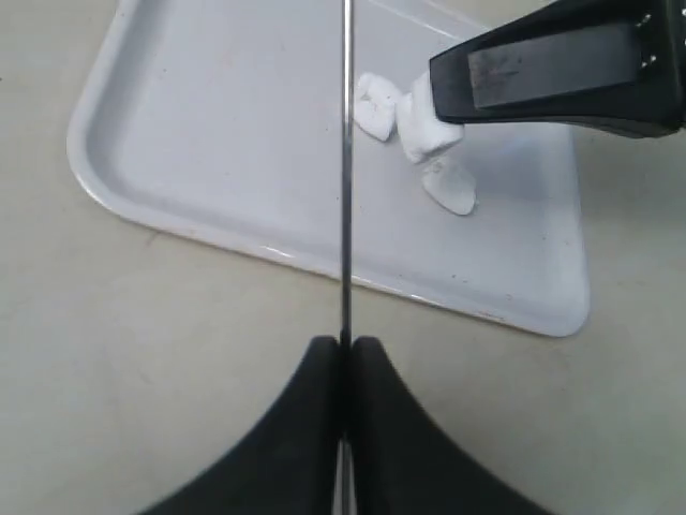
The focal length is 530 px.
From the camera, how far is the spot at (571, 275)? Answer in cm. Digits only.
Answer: 29.1
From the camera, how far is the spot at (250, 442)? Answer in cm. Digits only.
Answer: 7.5
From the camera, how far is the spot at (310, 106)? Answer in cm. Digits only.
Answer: 25.5
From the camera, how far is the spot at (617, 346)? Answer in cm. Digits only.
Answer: 29.4
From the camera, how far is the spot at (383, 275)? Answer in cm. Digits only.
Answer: 23.4
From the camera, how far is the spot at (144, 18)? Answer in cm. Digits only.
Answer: 23.3
